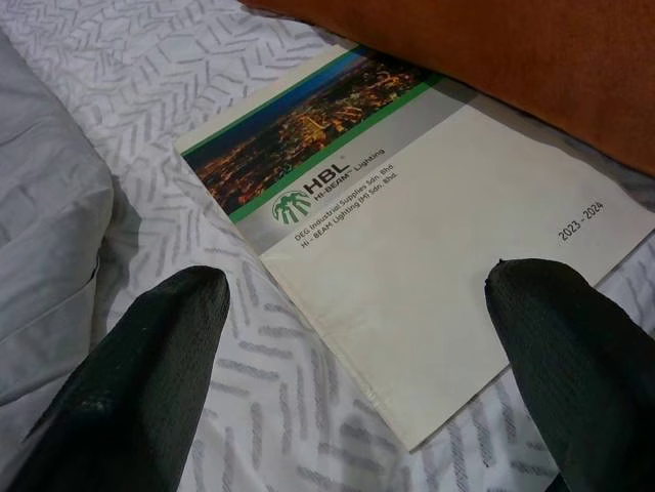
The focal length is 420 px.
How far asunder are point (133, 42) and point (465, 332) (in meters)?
0.480

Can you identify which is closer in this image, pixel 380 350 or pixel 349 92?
pixel 380 350

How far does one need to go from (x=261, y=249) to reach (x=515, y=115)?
20.3 cm

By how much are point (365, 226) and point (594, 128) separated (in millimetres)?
146

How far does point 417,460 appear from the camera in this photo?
0.666ft

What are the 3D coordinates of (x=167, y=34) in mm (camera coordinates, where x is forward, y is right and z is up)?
(463, -185, 239)

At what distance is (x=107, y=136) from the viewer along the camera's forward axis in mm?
386

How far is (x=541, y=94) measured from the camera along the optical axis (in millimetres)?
253

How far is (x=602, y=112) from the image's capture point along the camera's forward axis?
233 mm

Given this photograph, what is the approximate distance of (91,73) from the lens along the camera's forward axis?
0.457 m

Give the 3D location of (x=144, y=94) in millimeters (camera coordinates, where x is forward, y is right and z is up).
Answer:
(409, -186, 150)

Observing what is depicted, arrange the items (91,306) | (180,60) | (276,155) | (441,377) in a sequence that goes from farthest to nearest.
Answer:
(180,60), (276,155), (91,306), (441,377)

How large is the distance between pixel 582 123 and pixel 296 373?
0.223 m

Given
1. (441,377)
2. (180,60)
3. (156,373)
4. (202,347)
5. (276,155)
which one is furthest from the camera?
(180,60)

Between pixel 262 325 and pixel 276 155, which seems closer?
pixel 262 325

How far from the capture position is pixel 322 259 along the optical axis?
26.2cm

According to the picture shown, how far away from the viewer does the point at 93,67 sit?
18.20 inches

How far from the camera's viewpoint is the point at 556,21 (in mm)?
232

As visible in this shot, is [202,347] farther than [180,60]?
No

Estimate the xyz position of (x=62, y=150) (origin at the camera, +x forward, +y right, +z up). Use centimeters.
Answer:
(36.1, -23.7, 8.4)

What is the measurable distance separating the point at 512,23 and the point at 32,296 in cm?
32.8

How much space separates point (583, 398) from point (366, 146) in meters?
0.258

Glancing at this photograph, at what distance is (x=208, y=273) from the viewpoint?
9.5cm
